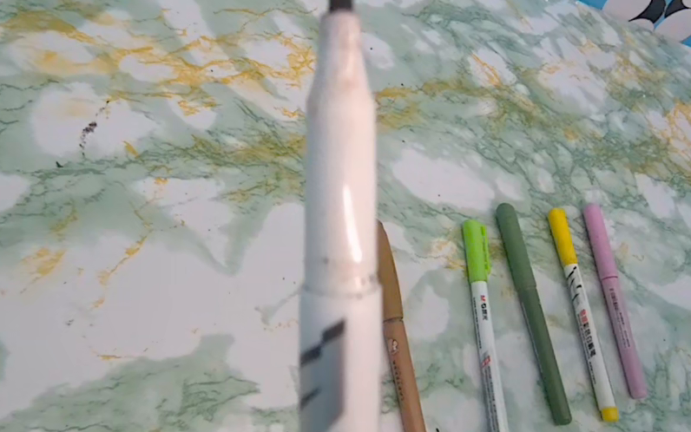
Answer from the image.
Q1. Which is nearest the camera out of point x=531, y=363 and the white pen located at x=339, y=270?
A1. The white pen located at x=339, y=270

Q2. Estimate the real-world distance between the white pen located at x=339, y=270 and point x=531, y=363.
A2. Roughly 13.2 in

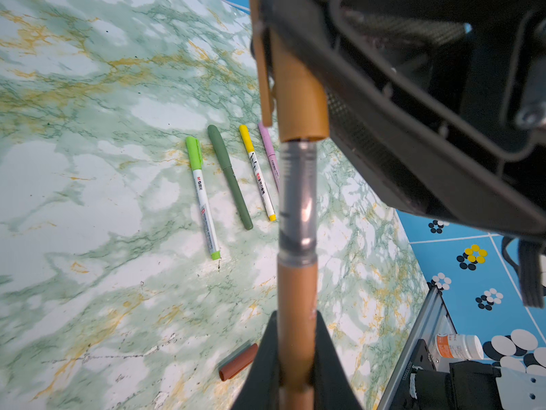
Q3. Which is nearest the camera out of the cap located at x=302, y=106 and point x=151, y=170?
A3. The cap located at x=302, y=106

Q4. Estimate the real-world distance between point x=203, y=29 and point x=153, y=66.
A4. Roughly 5.2 in

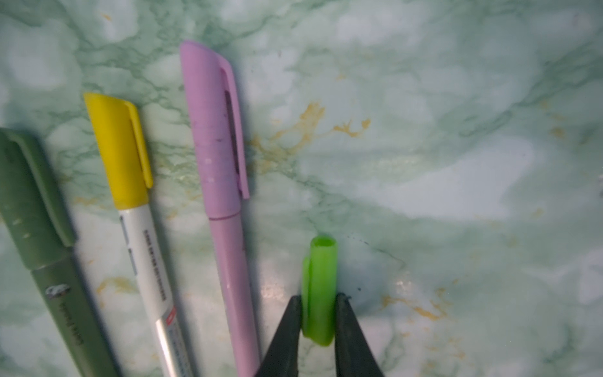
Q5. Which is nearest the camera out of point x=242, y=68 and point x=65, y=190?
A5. Point x=242, y=68

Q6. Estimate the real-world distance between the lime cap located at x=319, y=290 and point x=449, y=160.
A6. Roughly 2.7 in

